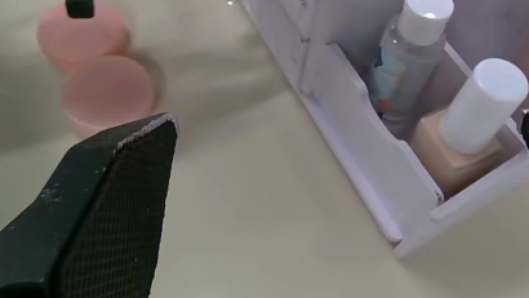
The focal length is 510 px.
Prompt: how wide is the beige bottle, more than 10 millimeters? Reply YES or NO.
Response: YES.

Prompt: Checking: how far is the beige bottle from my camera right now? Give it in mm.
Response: 237 millimeters.

